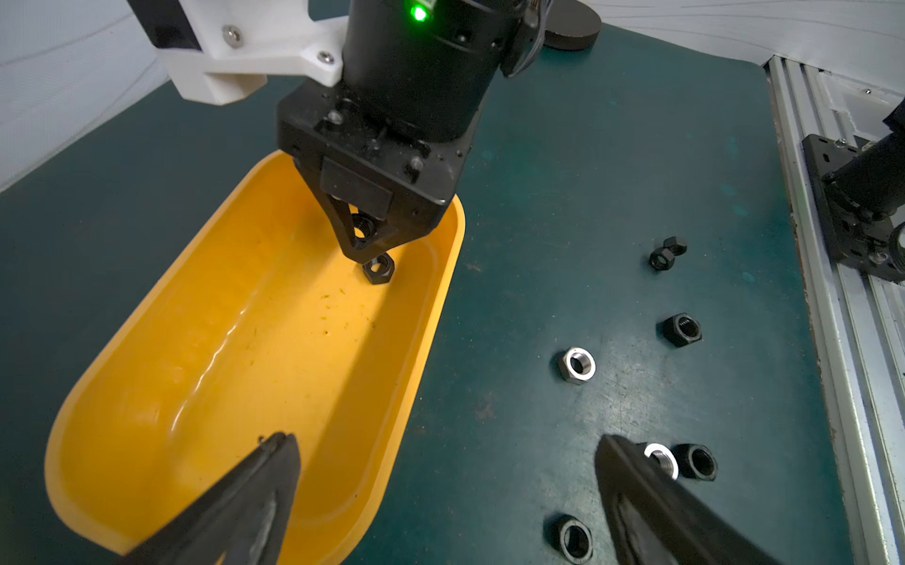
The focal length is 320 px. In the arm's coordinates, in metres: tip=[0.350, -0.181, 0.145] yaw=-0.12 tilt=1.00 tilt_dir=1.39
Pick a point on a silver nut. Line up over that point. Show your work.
Silver nut: at (576, 361)
Where the gripper would land: (431, 463)
Gap right in the picture ≈ 0.115 m
Gap up in the picture ≈ 0.066 m
Picture right, in the arm's axes = (cos(yaw), sin(yaw)) = (cos(-0.12), sin(-0.12)) = (0.993, -0.120)
Picture up, in the arm's axes = (-sin(yaw), cos(yaw)) = (0.120, 0.993)
Move = gap right * picture right + gap up * picture up = 0.115 * (0.993, -0.120) + 0.066 * (0.120, 0.993) = (0.122, 0.052) m
Goal = tip + move = (0.350, -0.181) + (0.122, 0.052) = (0.472, -0.129) m
Length of the move = sqrt(0.122^2 + 0.052^2) = 0.133 m
Lined up already (within 0.02 m)? 0.133 >= 0.02, so no
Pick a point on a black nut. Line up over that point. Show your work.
Black nut: at (680, 328)
Where the gripper would land: (431, 463)
Gap right in the picture ≈ 0.212 m
Gap up in the picture ≈ 0.094 m
Picture right, in the arm's axes = (cos(yaw), sin(yaw)) = (cos(-0.12), sin(-0.12)) = (0.993, -0.120)
Picture up, in the arm's axes = (-sin(yaw), cos(yaw)) = (0.120, 0.993)
Move = gap right * picture right + gap up * picture up = 0.212 * (0.993, -0.120) + 0.094 * (0.120, 0.993) = (0.222, 0.068) m
Goal = tip + move = (0.350, -0.181) + (0.222, 0.068) = (0.572, -0.113) m
Length of the move = sqrt(0.222^2 + 0.068^2) = 0.232 m
Lined up already (within 0.02 m)? 0.232 >= 0.02, so no
